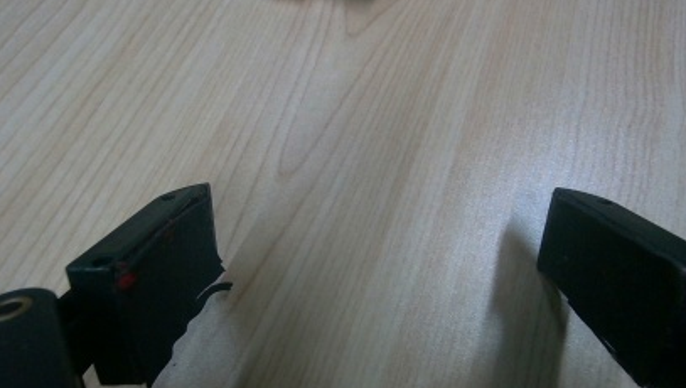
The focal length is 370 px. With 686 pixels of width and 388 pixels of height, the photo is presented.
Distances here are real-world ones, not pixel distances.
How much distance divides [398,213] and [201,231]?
5.4cm

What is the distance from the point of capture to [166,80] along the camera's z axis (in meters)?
0.13

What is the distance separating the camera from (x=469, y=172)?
0.11 metres

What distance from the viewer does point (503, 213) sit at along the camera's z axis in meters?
0.11

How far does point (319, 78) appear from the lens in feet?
0.41

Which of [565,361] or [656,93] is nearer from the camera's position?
[565,361]

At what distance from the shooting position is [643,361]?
6.2 cm

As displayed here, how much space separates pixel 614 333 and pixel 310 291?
68 millimetres

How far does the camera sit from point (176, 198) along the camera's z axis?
82 mm

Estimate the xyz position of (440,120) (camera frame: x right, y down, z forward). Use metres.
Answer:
(0.032, -0.024, 0.118)

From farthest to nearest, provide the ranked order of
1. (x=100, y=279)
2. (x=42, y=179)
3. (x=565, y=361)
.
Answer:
(x=42, y=179)
(x=565, y=361)
(x=100, y=279)

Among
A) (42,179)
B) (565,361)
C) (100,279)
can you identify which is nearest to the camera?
(100,279)

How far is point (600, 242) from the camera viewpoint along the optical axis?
0.230 ft

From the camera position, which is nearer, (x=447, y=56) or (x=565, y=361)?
(x=565, y=361)

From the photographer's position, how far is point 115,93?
129 mm

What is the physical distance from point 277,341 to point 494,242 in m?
0.07

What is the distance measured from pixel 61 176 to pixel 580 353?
16.0cm

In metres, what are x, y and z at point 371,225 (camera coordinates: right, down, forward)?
(0.008, 0.009, 0.107)

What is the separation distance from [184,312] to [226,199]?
0.04m

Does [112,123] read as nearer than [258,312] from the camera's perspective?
No

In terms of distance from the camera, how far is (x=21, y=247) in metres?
0.11

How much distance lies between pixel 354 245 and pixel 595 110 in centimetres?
9.0

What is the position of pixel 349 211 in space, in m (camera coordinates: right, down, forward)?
(0.002, 0.005, 0.108)
